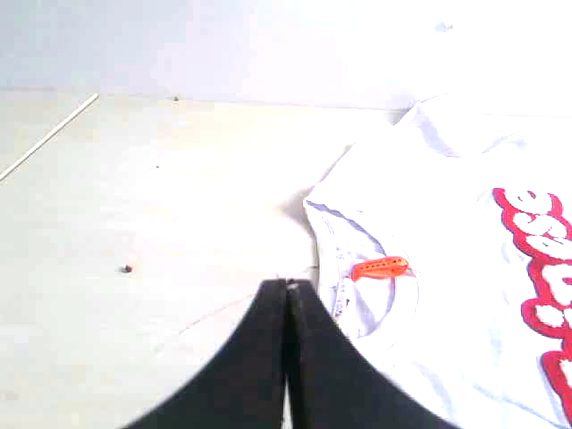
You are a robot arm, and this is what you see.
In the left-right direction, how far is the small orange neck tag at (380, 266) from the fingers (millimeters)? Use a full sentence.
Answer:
Seen from the wrist camera, the small orange neck tag at (380, 266) is offset from the fingertips by 79 mm right.
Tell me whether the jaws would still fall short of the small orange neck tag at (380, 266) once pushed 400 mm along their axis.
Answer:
no
